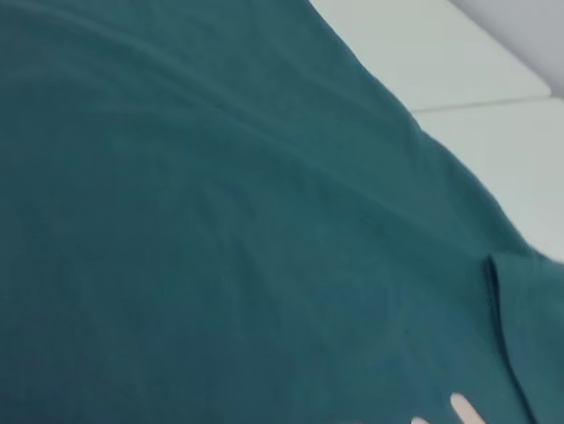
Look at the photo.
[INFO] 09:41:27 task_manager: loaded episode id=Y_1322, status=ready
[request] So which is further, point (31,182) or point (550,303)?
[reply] point (550,303)
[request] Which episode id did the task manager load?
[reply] The task manager loaded episode id Y_1322.
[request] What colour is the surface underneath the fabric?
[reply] White or off-white
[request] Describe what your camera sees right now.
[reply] A large piece of teal fabric, which looks like a garment, fills most of the view with soft wrinkles and a folded part at the right. It lies on a flat surface with a visible seam, which shows at the upper right.
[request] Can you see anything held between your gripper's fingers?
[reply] No, I can't see anything held between the fingertips at the bottom edge.
